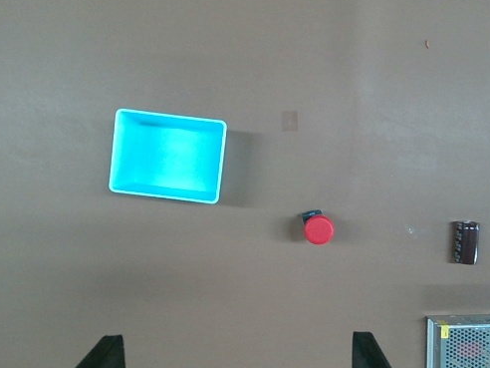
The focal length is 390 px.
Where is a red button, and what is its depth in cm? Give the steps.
Pixel: (318, 227)
Endpoints: (308, 240), (329, 219)
Size in pixels = √((329 − 308)² + (240 − 219)²) = 30 px
Actual size ≈ 3.8 cm
Depth = focal length × actual size ÷ size in pixels = 390 × 3.8 ÷ 30 = 49.4 cm
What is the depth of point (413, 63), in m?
0.568
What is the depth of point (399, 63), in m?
0.568
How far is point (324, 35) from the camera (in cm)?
56.4
